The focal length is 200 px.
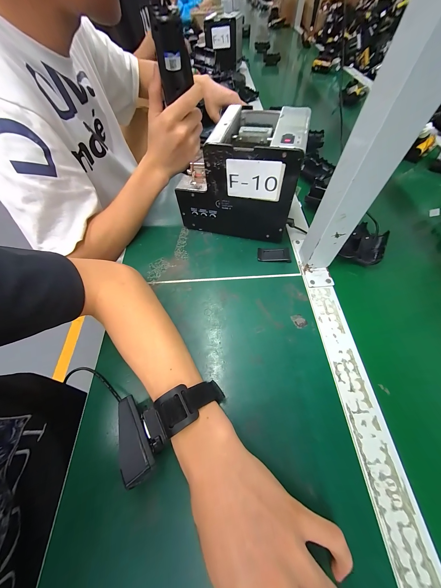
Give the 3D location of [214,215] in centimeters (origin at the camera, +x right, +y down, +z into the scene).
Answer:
(-1.0, -13.2, 33.7)

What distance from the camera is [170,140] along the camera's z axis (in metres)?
0.315

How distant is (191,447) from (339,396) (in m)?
0.173

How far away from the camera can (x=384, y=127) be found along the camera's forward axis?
0.163 m

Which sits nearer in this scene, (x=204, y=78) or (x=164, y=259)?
(x=164, y=259)

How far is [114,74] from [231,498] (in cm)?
76.6

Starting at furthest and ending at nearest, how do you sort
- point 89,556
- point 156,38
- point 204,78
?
point 204,78, point 156,38, point 89,556

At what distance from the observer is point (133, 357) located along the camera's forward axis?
0.219 m

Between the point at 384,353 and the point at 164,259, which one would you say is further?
the point at 384,353

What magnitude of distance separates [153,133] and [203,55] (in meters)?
0.745

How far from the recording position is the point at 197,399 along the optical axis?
7.66 inches

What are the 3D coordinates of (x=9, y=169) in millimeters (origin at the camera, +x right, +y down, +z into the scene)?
(-263, -155, 250)

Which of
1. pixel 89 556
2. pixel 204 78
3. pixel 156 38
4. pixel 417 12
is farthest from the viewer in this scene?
pixel 204 78

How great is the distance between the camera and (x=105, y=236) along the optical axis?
0.336 metres

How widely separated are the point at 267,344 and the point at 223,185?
0.758ft

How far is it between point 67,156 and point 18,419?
339mm

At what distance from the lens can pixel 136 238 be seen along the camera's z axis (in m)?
0.374

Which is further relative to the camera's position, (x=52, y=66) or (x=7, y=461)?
(x=52, y=66)

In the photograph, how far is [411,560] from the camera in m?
0.168

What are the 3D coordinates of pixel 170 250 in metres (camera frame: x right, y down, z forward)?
(-0.089, -0.076, 0.355)

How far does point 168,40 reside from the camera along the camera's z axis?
24.3 centimetres

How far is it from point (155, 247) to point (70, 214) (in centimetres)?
13.2

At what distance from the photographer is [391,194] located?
1.699 ft
